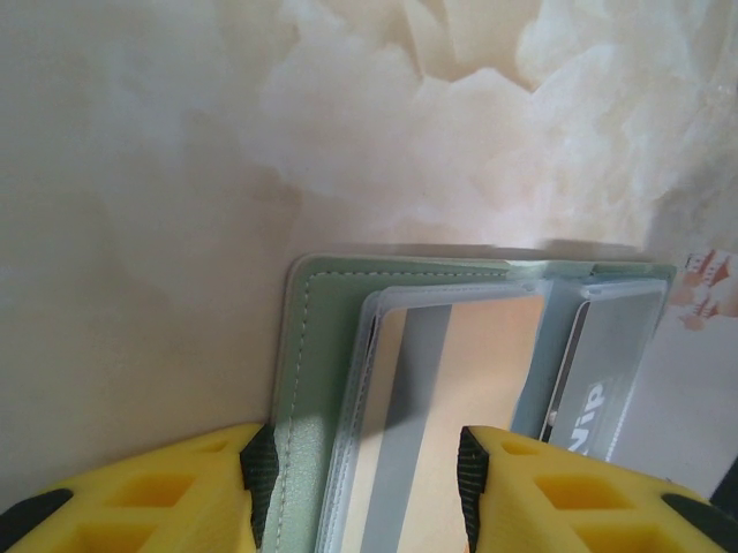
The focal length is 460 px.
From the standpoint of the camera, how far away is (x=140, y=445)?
0.078 metres

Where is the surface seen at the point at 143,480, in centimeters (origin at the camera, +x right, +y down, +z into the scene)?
(-3.4, 3.1, 7.0)

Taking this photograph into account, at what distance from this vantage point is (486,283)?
109 millimetres

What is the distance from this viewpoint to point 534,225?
12.2 cm

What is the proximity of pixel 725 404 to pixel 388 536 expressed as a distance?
0.991 ft

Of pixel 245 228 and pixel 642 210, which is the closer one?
pixel 245 228

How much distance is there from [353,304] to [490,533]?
0.046 m

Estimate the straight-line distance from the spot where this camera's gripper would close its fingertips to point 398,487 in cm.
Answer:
2.1

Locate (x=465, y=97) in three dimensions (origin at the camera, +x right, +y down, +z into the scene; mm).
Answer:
(22, -39, 95)

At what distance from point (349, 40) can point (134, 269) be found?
2.04 inches

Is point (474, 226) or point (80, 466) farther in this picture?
point (474, 226)

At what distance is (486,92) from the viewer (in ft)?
0.322

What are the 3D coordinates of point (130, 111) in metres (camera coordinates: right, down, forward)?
(-0.032, -0.024, 0.063)

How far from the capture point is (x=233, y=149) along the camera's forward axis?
72 millimetres

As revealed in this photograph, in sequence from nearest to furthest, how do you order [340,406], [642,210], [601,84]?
[340,406] → [601,84] → [642,210]

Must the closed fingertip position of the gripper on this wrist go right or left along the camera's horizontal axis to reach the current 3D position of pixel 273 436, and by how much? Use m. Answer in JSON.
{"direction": "left", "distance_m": 0.019}

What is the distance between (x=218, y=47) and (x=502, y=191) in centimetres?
7.2

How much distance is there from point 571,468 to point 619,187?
0.102m

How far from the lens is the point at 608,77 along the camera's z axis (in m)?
0.121

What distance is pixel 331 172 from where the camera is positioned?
0.273ft

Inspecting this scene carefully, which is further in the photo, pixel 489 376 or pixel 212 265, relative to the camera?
pixel 489 376

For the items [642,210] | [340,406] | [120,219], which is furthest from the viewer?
[642,210]

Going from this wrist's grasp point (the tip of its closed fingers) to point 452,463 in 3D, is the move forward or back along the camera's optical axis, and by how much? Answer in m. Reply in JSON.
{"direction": "forward", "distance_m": 0.024}

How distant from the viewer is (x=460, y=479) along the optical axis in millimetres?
92

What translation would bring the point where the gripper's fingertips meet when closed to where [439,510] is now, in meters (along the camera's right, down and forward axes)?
(0.020, 0.027, 0.026)

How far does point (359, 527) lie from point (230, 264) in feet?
0.226

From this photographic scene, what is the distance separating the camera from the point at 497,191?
0.110m
